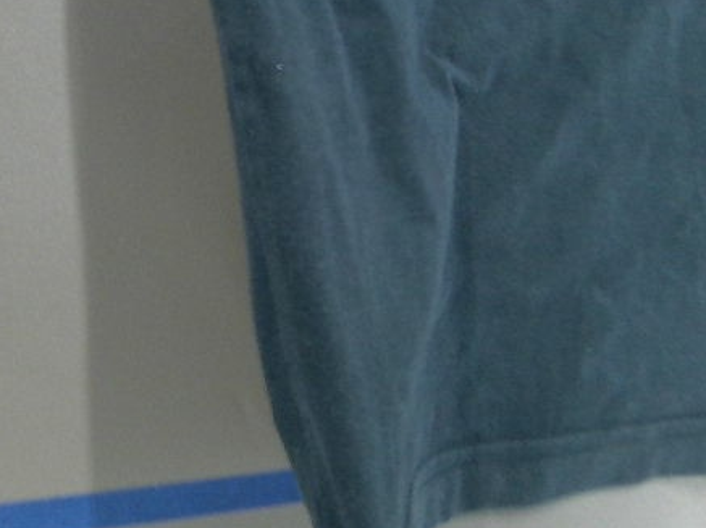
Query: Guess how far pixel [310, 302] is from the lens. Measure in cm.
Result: Approx. 17.1 centimeters
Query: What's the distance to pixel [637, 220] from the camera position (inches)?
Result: Approx. 10.5 inches
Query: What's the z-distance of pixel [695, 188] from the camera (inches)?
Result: Approx. 10.9 inches
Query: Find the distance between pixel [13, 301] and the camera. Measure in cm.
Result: Approx. 18.6 centimeters
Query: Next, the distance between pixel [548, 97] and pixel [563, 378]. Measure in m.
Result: Approx. 0.092 meters
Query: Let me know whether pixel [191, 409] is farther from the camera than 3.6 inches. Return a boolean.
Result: True
